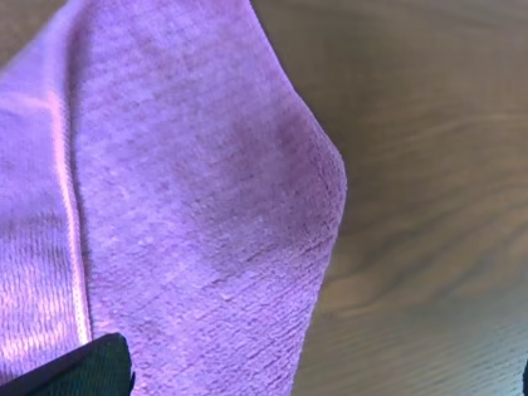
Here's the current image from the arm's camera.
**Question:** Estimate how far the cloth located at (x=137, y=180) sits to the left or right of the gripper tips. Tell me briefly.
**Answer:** Roughly 9.9 cm left.

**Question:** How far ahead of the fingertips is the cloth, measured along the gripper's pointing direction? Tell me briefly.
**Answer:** The cloth is 13.0 cm ahead.

